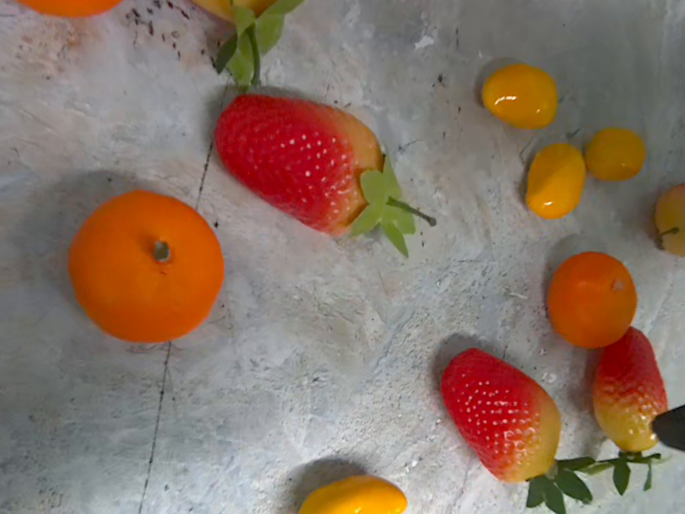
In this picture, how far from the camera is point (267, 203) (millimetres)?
209
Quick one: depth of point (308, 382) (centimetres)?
20
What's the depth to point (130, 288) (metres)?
0.16
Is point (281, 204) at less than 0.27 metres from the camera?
Yes
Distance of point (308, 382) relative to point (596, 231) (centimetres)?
17
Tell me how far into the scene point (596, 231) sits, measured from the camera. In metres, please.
0.28
